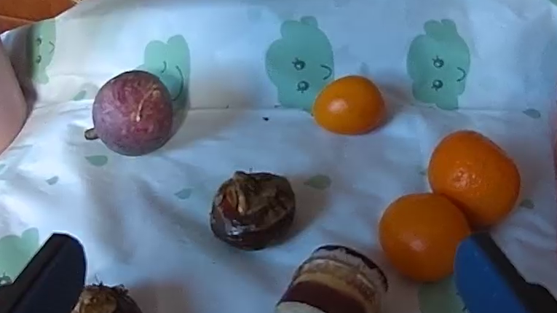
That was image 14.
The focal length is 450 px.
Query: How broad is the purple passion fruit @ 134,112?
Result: About 4.8 cm
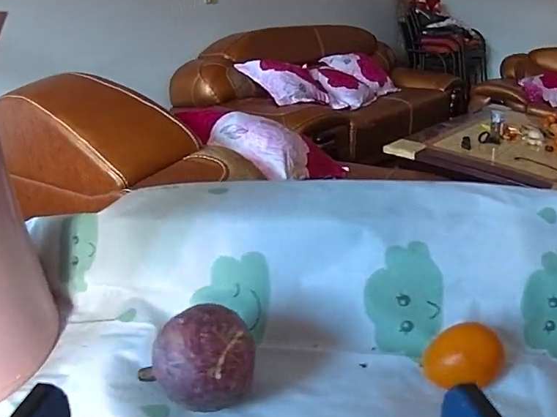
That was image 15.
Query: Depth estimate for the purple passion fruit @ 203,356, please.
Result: About 18.3 cm
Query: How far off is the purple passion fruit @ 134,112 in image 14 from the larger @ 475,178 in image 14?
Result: About 17.3 cm
